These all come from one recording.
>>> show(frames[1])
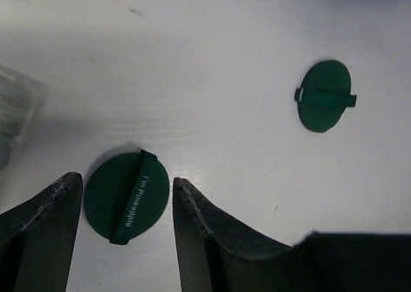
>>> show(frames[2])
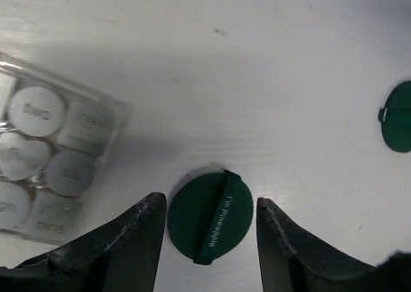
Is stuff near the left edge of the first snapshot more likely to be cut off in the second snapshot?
no
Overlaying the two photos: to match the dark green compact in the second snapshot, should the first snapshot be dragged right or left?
right
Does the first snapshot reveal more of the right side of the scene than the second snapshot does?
yes
